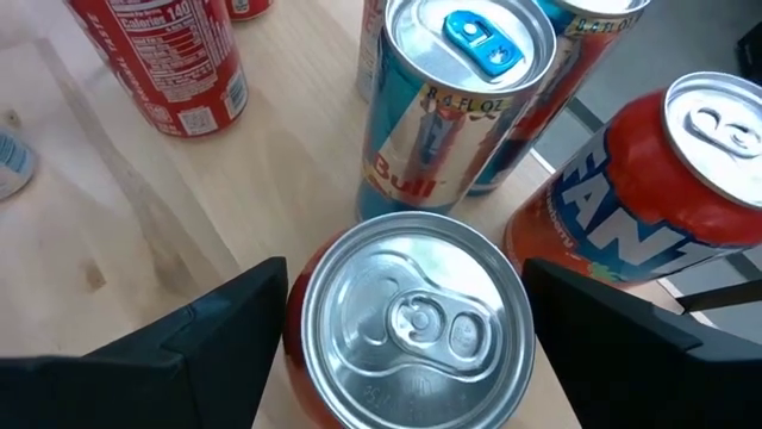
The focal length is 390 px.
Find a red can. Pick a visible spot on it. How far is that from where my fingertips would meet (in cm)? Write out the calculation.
Where the fingertips would meet: at (416, 278), depth ≈ 10.9 cm
Red can: at (647, 209), depth ≈ 13.0 cm
Forward = object depth − fingertip depth = 13.0 − 10.9 = 2.1 cm
Right of the fingertips ≈ 8.0 cm
Down from the fingertips ≈ -1.9 cm
Distance = √(forward² + right² + down²) = √(2.1² + 8.0² + (-1.9)²) = 8.5 cm
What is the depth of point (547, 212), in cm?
18.0
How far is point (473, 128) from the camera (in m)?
0.12
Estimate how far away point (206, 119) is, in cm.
22.0
